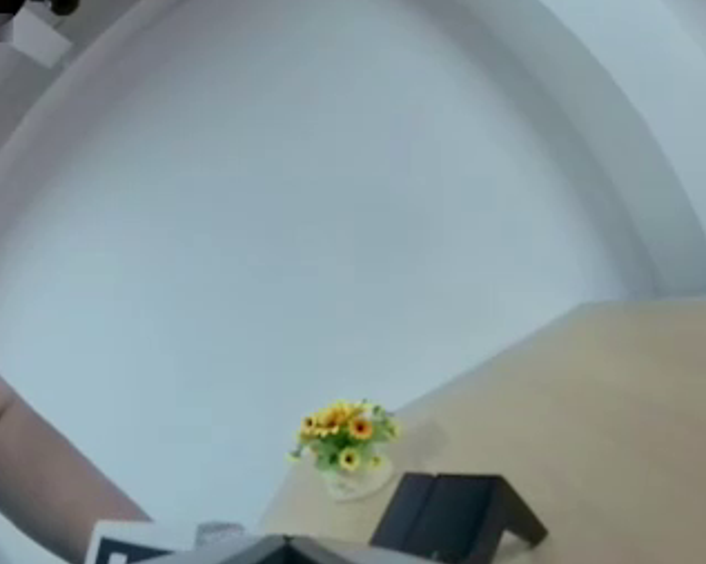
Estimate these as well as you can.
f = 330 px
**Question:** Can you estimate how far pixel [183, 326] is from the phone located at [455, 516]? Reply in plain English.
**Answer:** Measured in 3D, the distance from the phone located at [455, 516] to pixel [183, 326] is 974 mm.

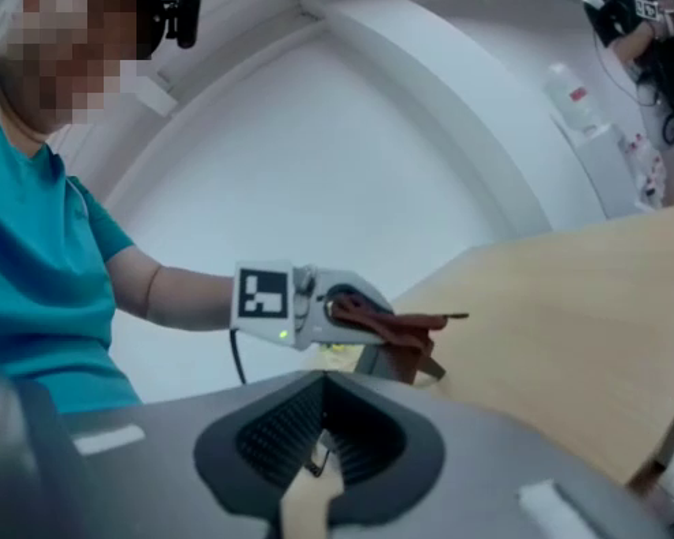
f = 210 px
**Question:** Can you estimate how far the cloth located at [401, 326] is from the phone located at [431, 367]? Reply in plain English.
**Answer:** Measured in 3D, the distance from the phone located at [431, 367] to the cloth located at [401, 326] is 99 mm.

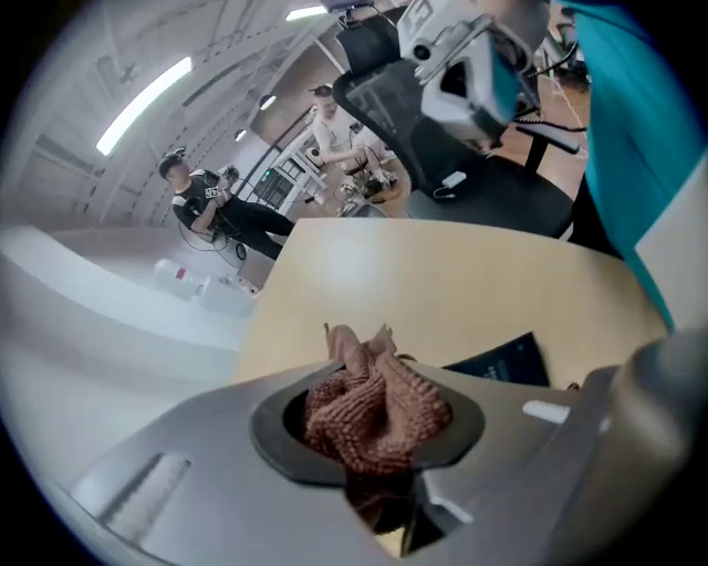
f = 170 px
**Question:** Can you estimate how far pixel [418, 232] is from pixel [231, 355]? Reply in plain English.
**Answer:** Measured in 3D, the distance from pixel [231, 355] to pixel [418, 232] is 1057 mm.

